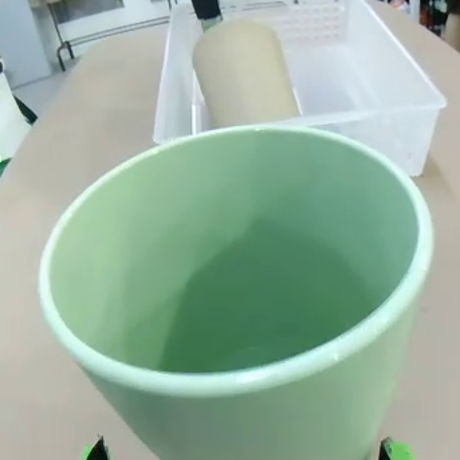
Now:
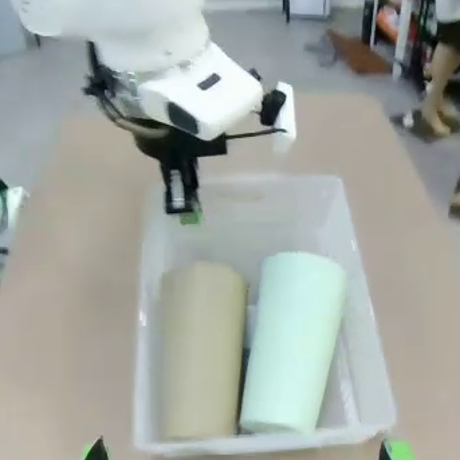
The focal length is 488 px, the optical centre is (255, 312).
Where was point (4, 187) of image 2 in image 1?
[36, 118]
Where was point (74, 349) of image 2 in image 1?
[99, 152]
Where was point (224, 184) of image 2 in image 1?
out of view
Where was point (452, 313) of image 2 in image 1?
out of view
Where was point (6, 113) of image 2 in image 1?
hidden
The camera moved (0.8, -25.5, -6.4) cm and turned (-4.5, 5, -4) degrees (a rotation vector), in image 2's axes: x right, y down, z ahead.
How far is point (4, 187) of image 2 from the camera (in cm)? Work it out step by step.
In image 1: (36, 118)
Lens distortion: too large to triangulate
Estimated depth ~ 89.4 cm
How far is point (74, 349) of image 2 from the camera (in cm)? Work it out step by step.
In image 1: (99, 152)
Lens distortion: too large to triangulate
Estimated depth ~ 50.7 cm
